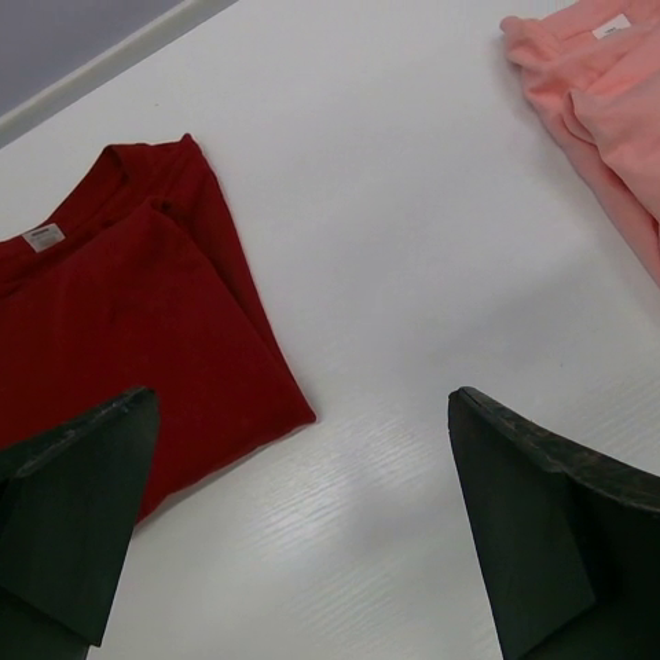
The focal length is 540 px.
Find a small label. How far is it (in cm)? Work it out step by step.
Pixel: (46, 237)
Edges: (29, 244), (60, 228)
Apparent span = √((60 − 29)² + (244 − 228)²) = 35 px
Physical span ≈ 2.6 cm
Depth = focal length × physical span / apparent span = 540 × 2.6 / 35 = 40.1 cm
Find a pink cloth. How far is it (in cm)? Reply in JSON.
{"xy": [648, 103], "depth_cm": 31.9}
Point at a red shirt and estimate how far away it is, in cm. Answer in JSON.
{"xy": [15, 337], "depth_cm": 38.0}
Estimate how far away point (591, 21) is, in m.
0.38
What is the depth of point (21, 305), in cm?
38.6
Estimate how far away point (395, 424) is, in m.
0.34
